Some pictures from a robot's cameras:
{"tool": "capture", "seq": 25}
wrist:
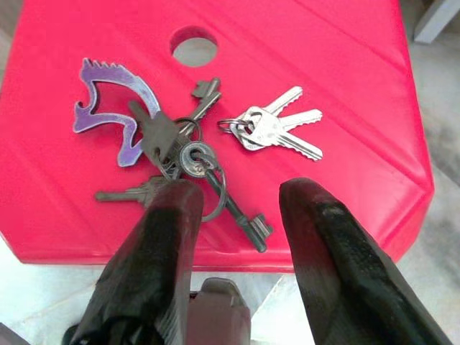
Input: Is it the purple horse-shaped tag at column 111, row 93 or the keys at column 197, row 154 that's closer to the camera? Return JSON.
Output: {"result": "keys"}
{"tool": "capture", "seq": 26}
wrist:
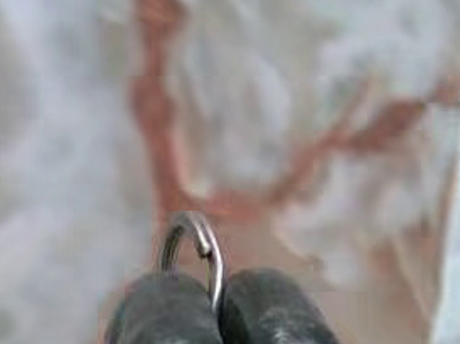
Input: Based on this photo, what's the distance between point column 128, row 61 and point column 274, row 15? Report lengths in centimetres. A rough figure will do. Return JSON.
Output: {"result_cm": 5}
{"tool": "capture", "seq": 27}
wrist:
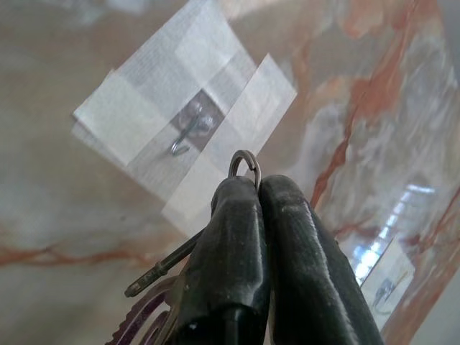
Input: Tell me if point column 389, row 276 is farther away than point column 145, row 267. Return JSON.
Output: {"result": true}
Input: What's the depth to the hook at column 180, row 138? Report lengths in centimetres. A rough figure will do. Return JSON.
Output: {"result_cm": 15}
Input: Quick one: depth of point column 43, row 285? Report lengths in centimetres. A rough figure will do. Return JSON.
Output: {"result_cm": 14}
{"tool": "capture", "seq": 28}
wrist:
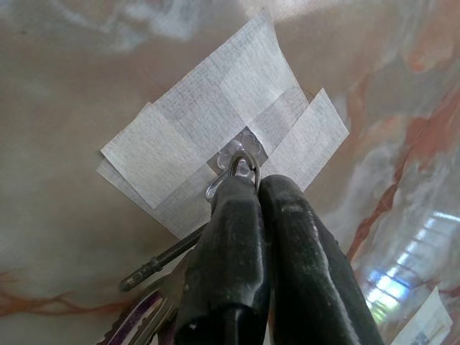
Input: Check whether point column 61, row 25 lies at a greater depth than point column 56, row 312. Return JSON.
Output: {"result": false}
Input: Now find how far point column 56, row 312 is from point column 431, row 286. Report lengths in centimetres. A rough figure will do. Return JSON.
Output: {"result_cm": 30}
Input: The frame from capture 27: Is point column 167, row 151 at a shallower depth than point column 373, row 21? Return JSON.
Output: {"result": true}
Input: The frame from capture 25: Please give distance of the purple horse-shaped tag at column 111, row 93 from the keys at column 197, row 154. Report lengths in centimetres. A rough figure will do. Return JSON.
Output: {"result_cm": 7}
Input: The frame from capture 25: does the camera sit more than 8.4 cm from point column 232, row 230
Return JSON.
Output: {"result": true}
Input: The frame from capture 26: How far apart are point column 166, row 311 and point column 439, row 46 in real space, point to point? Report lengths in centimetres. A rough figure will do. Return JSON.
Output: {"result_cm": 20}
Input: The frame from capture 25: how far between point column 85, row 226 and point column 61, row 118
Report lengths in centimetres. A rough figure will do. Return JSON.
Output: {"result_cm": 7}
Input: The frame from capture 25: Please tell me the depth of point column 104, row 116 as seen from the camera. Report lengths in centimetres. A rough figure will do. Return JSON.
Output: {"result_cm": 16}
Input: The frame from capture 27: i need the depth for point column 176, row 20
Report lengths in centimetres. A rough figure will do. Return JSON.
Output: {"result_cm": 13}
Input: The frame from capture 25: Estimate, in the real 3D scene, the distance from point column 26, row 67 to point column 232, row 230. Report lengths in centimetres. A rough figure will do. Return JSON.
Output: {"result_cm": 17}
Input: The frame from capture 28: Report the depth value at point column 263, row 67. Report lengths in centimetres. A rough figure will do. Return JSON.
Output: {"result_cm": 12}
